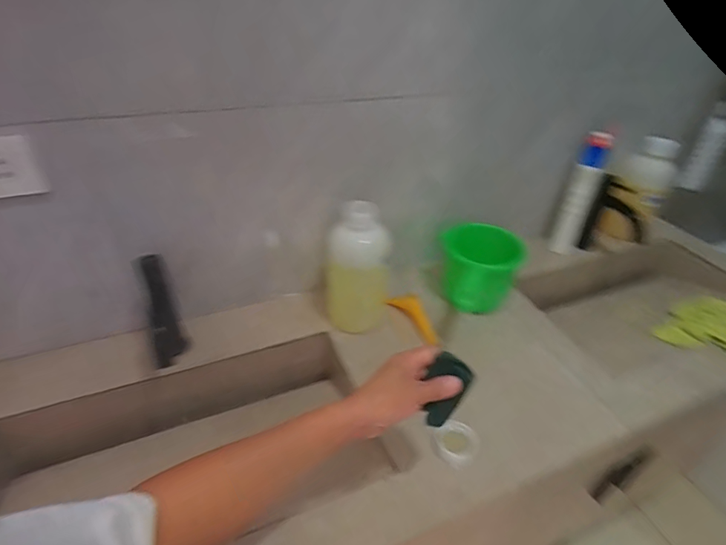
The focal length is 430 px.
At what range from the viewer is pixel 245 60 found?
0.534m

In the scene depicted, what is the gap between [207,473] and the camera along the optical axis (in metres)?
0.368

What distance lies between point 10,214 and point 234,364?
1.159 ft

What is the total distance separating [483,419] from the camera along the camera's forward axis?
1.933 ft

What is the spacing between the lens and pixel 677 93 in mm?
860

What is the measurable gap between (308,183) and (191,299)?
0.281 metres

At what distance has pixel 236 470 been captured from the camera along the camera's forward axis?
14.74 inches

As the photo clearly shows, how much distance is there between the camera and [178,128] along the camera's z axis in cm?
57.9

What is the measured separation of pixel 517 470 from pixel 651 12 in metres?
0.880

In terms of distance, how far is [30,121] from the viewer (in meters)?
0.496

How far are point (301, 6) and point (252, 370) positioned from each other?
1.747ft

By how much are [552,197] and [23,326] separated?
0.954 metres

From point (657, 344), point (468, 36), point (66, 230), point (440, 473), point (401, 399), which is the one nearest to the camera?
point (401, 399)

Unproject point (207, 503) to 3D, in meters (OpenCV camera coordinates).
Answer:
(-0.131, 0.194, 0.364)

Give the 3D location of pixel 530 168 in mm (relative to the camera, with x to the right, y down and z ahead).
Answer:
(326, -203, 823)

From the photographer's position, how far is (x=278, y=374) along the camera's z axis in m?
0.717

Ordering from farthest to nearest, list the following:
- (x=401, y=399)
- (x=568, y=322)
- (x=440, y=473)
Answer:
1. (x=568, y=322)
2. (x=440, y=473)
3. (x=401, y=399)

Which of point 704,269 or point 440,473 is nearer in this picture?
point 440,473

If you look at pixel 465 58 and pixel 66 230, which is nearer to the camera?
pixel 66 230

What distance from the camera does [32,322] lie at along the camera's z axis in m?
0.653

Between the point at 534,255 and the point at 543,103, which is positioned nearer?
the point at 543,103

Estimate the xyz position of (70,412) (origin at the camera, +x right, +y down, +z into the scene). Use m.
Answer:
(-0.415, 0.198, 0.616)

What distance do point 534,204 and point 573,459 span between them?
1.660 ft
